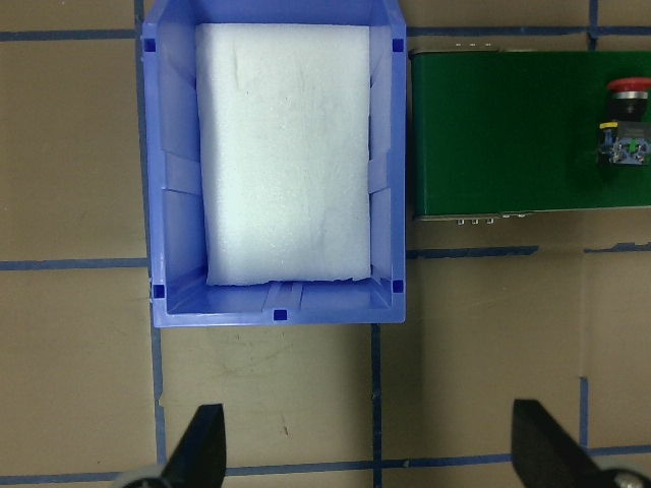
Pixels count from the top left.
(1) Robot self-check: advance 300 mm in gripper direction; still short of the blue bin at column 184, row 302?
(a) Yes (b) No
Solution: (b) No
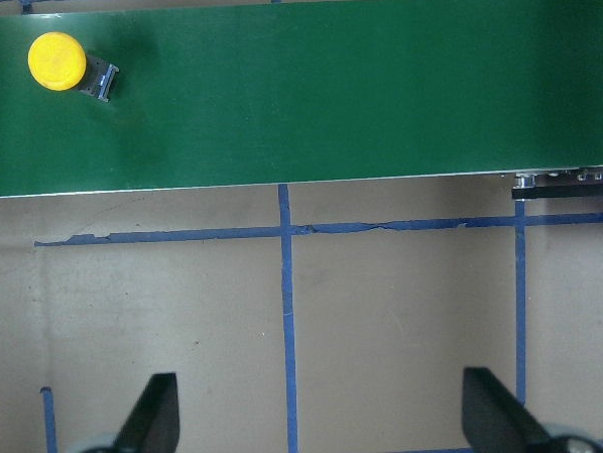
(2) Robot self-check: advance 400 mm in gripper direction; still short of the yellow button?
(a) Yes (b) No
Solution: (b) No
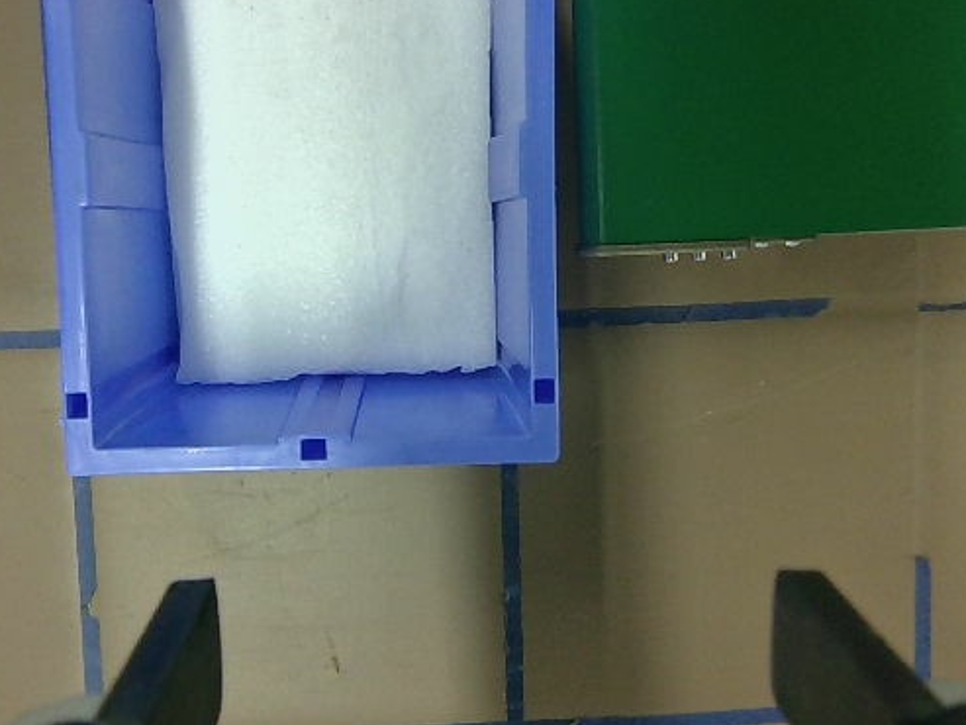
(3) Robot self-check: advance 160 mm in gripper direction; still short of the blue bin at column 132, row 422?
(a) Yes (b) No
Solution: (a) Yes
